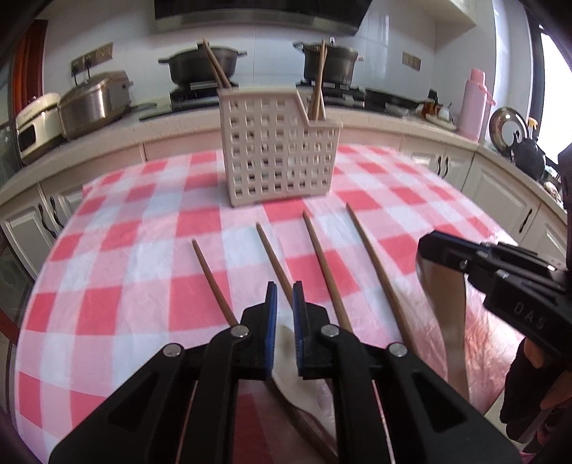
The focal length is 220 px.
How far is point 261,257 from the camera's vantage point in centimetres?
21.7

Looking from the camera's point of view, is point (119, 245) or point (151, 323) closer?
point (151, 323)

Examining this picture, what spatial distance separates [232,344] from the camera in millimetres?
73

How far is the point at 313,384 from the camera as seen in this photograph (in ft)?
0.399

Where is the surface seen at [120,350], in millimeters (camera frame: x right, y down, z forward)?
(-135, 95, 124)

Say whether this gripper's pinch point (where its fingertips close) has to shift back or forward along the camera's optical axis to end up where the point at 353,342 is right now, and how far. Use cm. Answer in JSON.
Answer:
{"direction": "back", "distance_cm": 5.8}

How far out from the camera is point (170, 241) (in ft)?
0.748

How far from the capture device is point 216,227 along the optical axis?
251mm

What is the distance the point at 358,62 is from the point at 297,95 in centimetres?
110.7

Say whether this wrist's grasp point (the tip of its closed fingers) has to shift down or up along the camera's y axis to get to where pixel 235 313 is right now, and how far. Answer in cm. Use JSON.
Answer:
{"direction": "down", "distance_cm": 2.9}

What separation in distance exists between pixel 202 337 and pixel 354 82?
4.284 feet

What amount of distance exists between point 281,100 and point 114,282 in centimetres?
26.4

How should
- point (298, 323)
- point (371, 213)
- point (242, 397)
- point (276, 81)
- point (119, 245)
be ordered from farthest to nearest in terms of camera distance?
point (276, 81) → point (371, 213) → point (119, 245) → point (242, 397) → point (298, 323)

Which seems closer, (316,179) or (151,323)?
(151,323)

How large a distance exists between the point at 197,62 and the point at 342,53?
1.571ft

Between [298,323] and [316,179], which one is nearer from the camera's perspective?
[298,323]

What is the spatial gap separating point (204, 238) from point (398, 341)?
0.219 m

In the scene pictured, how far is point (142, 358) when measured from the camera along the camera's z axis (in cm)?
12.4

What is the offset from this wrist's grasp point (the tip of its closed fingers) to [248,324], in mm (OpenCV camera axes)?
(-16, 4, -41)

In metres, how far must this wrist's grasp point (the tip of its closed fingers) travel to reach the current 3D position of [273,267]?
0.078

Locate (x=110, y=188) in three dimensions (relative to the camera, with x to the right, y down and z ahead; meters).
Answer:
(-0.352, -0.093, 0.334)

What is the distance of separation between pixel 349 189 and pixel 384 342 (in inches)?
9.83

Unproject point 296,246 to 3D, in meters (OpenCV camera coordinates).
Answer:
(0.012, 0.012, 0.231)

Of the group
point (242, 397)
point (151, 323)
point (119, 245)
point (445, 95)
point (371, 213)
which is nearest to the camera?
point (242, 397)

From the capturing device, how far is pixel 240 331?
80 millimetres

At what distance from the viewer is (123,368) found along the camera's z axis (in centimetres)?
11.3

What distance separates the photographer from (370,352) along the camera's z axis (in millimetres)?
72
